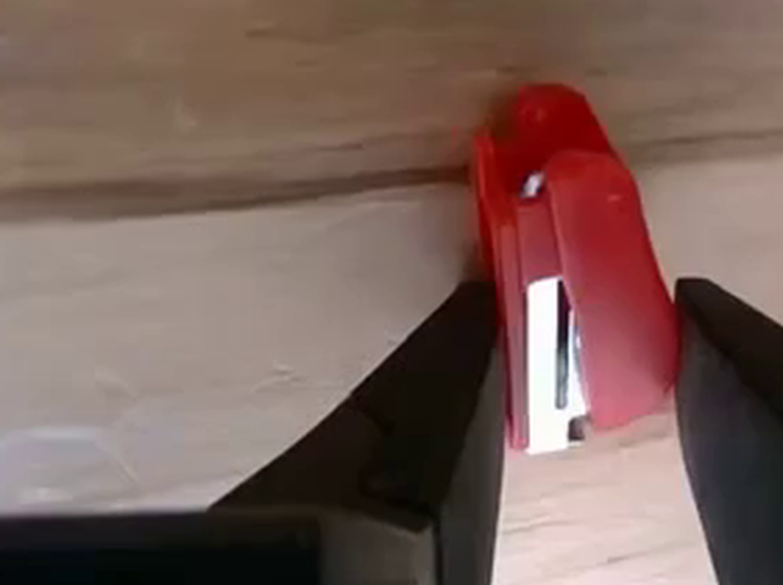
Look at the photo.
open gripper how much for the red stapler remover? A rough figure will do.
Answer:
roughly 16 mm
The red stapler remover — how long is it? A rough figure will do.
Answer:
roughly 37 mm
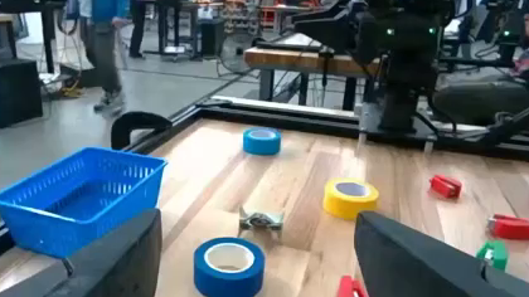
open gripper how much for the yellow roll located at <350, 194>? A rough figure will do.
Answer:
roughly 58 mm
